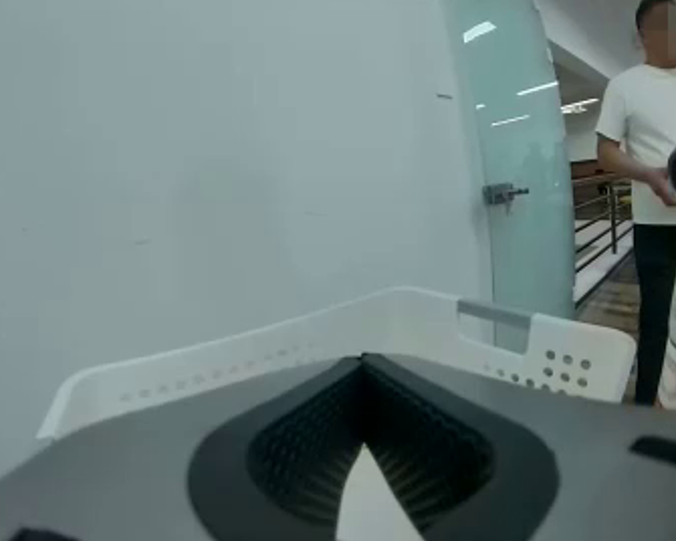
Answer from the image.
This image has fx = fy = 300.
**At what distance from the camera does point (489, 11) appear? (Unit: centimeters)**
approx. 99.3 centimeters

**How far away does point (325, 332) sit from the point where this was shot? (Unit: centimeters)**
approx. 34.0 centimeters

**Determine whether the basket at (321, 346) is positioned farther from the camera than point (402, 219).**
nope

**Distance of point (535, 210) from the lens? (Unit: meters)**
approx. 1.308 meters

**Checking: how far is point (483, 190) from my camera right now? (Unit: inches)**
approx. 41.1 inches

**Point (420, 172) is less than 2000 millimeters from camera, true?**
yep

